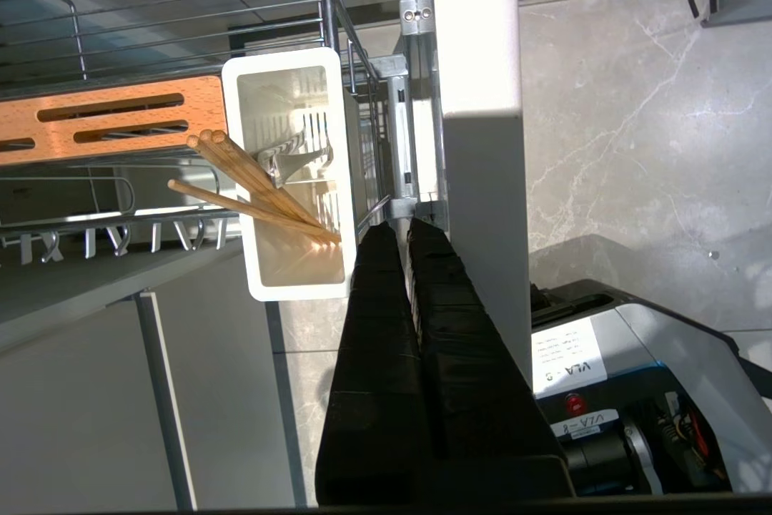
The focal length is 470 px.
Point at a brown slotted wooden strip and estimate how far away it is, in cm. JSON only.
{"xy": [64, 125], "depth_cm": 34.1}
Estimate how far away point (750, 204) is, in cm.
79.2
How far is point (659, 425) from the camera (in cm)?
72.2
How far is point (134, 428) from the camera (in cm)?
46.4
